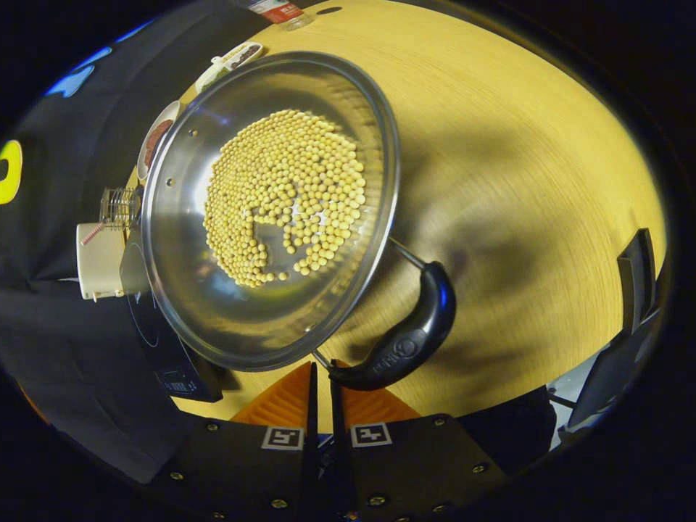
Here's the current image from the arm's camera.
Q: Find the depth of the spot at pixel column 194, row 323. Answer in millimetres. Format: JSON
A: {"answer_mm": 166}
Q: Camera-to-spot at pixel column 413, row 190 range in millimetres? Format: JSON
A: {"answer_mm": 154}
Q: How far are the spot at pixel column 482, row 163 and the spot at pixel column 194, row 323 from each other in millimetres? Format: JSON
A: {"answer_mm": 274}
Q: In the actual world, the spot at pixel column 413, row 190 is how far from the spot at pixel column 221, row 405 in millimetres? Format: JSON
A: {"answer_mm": 425}
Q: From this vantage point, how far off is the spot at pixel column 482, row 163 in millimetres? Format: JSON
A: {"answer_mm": 132}
